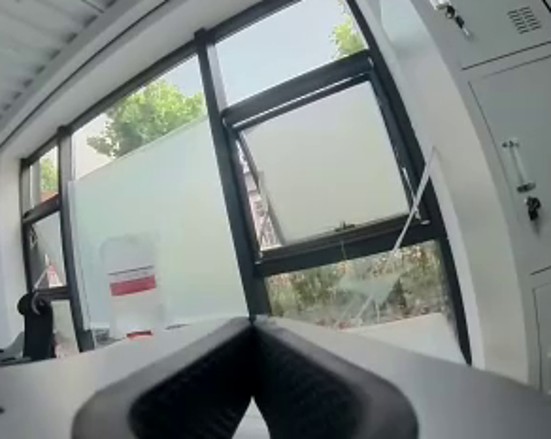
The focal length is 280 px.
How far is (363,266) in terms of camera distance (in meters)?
1.411

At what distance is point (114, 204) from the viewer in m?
2.013

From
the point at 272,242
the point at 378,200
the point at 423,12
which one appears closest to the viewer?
the point at 423,12

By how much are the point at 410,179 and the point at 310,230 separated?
23.86 inches

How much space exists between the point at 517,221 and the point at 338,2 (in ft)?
5.086

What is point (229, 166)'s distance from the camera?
1.490m

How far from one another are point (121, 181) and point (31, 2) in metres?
1.453

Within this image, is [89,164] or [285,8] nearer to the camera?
[285,8]

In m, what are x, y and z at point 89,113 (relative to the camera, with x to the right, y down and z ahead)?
(-1.641, -0.903, 2.110)

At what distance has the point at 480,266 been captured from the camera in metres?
0.751

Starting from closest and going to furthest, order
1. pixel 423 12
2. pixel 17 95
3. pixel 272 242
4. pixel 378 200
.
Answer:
pixel 423 12
pixel 378 200
pixel 272 242
pixel 17 95

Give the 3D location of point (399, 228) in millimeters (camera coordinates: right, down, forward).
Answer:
(542, 49, 1224)

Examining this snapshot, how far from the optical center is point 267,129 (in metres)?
1.594

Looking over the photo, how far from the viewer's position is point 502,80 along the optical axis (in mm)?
480

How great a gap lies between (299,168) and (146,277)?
963 millimetres

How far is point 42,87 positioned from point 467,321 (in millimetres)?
3169

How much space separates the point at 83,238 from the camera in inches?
84.95

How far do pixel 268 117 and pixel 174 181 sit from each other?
0.752 metres

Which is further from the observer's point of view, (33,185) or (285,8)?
(33,185)

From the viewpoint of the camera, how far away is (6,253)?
2.318 m

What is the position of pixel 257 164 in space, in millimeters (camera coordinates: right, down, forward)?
(-103, -319, 1648)

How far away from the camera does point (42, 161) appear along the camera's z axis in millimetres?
2498

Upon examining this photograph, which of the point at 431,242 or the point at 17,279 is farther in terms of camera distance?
the point at 17,279
